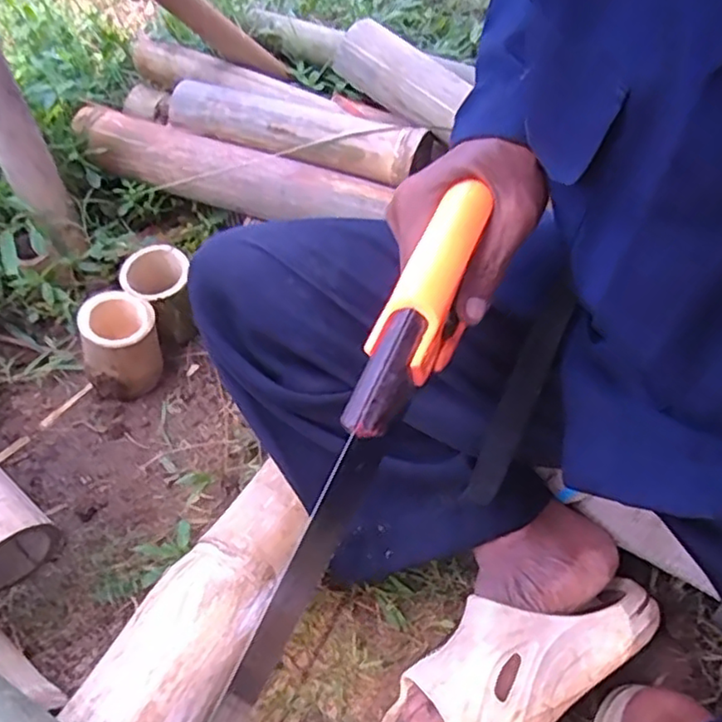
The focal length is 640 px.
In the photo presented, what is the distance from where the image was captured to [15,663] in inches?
18.67

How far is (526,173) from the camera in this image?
33.9cm

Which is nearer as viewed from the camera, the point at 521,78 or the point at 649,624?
the point at 521,78

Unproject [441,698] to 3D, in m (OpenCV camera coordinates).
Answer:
(0.060, 0.254, 0.483)

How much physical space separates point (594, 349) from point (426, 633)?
0.344m

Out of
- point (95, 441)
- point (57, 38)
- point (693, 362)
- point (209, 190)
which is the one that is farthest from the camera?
point (57, 38)

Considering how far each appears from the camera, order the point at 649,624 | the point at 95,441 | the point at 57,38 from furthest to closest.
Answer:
the point at 57,38 > the point at 95,441 > the point at 649,624

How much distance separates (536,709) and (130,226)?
2.417ft

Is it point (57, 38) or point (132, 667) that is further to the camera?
point (57, 38)

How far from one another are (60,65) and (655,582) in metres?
0.919

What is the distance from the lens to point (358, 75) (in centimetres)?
77.2

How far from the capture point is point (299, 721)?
54.4 cm

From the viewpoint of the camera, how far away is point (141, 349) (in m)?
0.703

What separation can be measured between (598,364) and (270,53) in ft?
2.334

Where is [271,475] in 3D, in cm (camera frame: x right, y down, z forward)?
(-7.9, 10.2, 57.1)

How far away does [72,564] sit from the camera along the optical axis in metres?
0.632

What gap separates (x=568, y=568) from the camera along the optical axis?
1.710 ft

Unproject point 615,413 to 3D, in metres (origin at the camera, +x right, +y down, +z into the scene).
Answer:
(0.153, 0.032, 0.386)

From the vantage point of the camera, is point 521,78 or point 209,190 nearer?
point 521,78

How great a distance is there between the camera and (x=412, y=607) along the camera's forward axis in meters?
0.612

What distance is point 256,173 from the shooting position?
775 millimetres

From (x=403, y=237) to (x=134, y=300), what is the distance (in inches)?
18.55

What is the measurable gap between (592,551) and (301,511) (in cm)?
24.3
